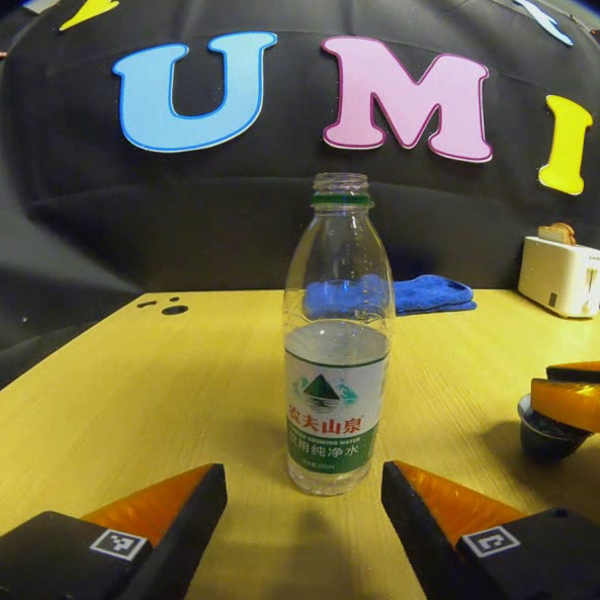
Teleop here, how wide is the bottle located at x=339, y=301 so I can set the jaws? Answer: 5.5 centimetres
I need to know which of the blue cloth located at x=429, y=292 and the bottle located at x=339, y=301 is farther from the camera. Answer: the blue cloth
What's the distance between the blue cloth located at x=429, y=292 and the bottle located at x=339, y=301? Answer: 47.3 centimetres
